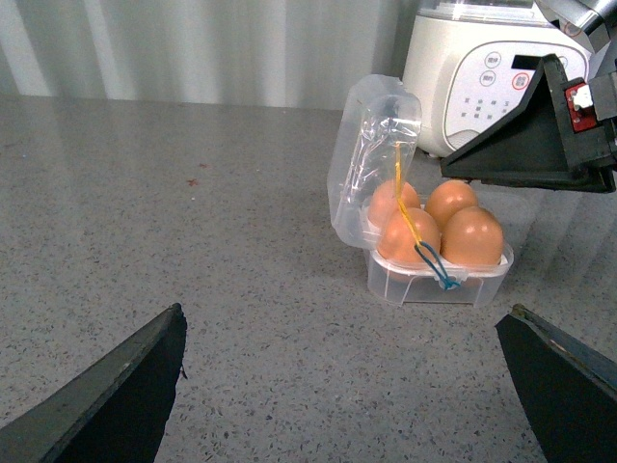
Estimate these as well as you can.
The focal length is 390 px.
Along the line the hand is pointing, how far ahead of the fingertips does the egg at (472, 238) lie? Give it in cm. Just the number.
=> 13.9
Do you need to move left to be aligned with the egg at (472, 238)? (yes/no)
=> no
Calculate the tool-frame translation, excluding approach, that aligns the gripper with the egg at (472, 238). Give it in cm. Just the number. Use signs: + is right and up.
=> (9.9, -5.7)
